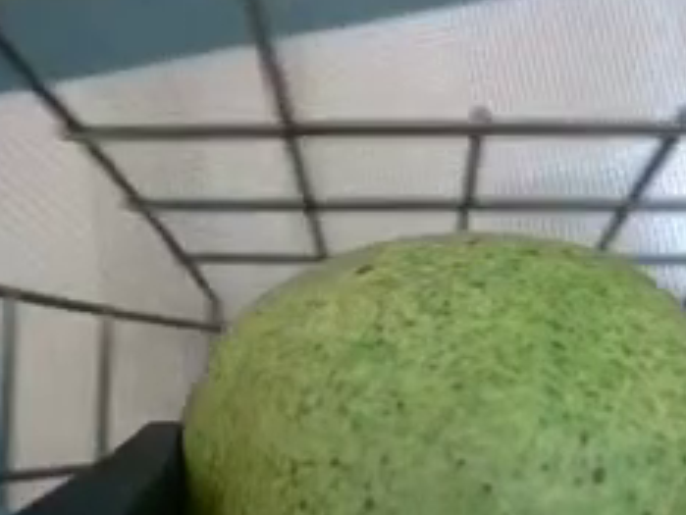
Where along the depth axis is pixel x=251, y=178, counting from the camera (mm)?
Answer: It's about 220 mm away.
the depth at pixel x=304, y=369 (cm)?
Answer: Roughly 8.5 cm.
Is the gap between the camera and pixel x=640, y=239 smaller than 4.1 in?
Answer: No
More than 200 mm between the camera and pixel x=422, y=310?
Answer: No
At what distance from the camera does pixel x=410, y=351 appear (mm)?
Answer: I'd say 82 mm.
